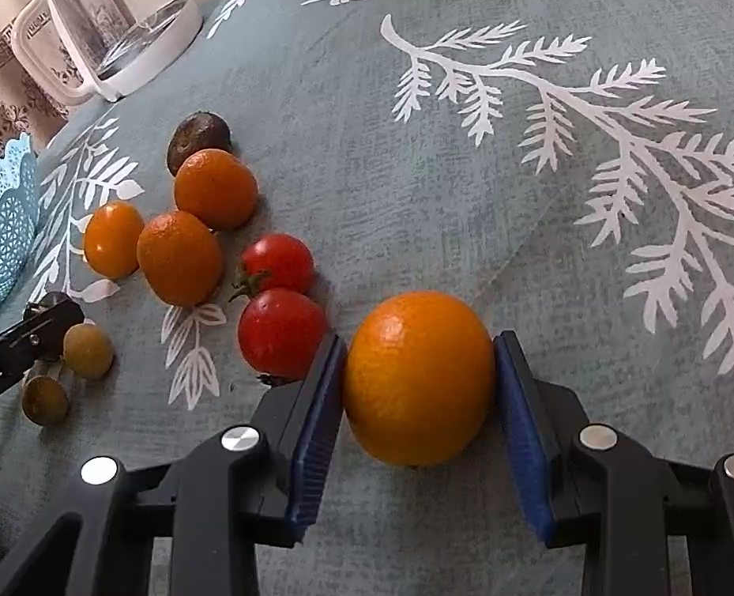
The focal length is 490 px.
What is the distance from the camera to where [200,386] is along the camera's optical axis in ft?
0.576

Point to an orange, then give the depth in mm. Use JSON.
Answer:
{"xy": [418, 379], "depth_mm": 103}

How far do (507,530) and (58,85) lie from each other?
0.551 metres

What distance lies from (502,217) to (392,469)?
86 millimetres

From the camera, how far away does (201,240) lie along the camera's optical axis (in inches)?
7.41

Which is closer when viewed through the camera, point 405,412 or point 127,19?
point 405,412

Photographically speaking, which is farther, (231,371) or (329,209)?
(329,209)

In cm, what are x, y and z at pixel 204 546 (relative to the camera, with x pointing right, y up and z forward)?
(-2.2, -3.4, 5.8)

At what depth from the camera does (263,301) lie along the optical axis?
0.150 m

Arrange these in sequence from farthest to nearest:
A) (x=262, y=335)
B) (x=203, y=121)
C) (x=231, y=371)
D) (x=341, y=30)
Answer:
(x=341, y=30) > (x=203, y=121) > (x=231, y=371) > (x=262, y=335)

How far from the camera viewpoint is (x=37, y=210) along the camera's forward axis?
1.056 ft

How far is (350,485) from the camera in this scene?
0.130 m

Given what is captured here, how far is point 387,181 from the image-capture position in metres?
0.190

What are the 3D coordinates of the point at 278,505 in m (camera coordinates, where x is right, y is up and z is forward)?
(-0.014, -0.033, 0.071)

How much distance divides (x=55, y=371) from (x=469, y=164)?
0.792 feet

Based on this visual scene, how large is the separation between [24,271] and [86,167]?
0.358 feet

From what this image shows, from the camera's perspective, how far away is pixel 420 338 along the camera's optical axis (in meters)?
0.106

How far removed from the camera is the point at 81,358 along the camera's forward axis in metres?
0.197
